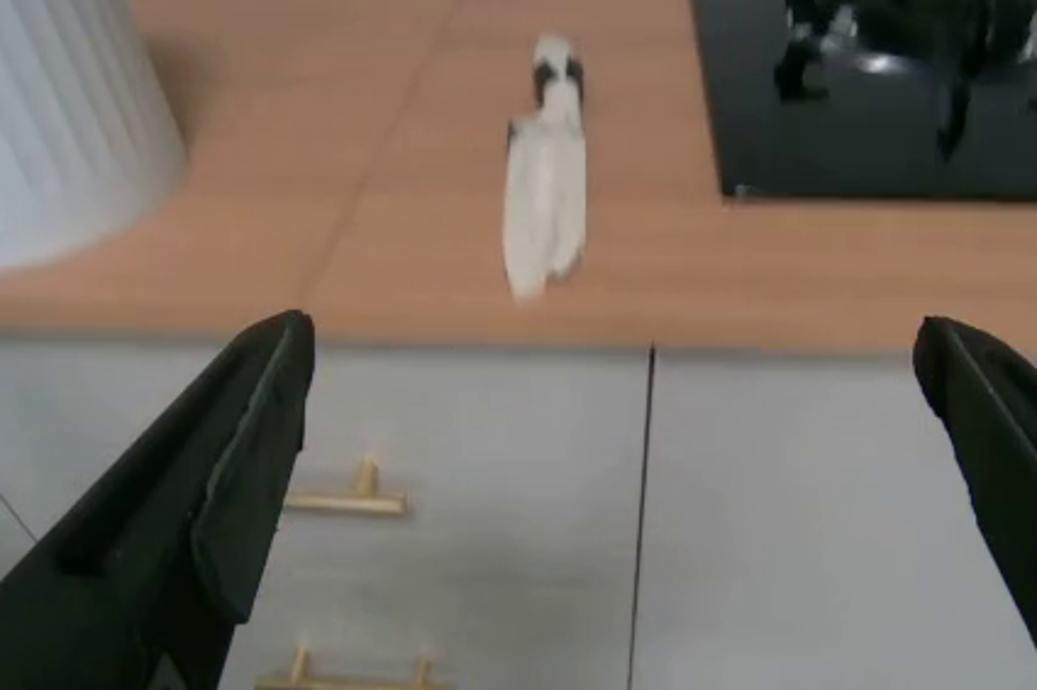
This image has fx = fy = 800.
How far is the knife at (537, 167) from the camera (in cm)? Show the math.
True size ≈ 4.0 cm
Edge pixels: (506, 167), (586, 167)
Size in pixels = 586 - 506 = 80 px
Distance = focal length × true size / size in pixels = 800 × 4.0 / 80 = 40.0 cm
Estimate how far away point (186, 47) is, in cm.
53.4
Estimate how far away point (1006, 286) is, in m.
0.325
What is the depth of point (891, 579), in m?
0.450
